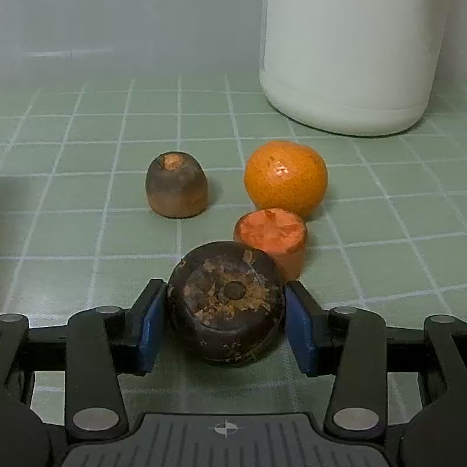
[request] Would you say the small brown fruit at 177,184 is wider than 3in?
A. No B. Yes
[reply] A
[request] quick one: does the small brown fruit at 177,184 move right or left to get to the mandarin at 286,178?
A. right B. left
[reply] A
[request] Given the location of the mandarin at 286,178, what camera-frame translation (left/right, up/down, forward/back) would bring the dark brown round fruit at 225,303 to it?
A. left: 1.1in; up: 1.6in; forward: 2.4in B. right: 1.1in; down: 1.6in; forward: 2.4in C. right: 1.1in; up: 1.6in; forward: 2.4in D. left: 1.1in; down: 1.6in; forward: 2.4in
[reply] C
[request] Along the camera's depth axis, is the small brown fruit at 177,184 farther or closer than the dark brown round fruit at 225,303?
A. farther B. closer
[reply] A
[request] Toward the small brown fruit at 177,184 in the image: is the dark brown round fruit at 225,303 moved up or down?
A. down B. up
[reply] B
